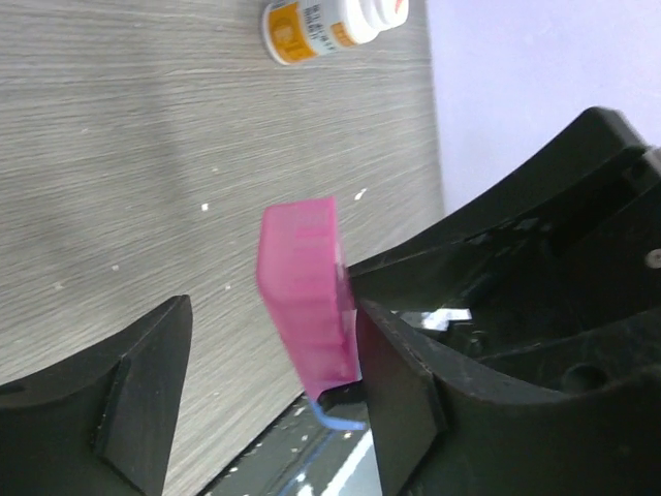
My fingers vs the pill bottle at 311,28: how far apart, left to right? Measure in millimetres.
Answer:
Right: 28 mm.
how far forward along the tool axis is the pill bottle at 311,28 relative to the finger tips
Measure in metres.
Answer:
~0.261 m.
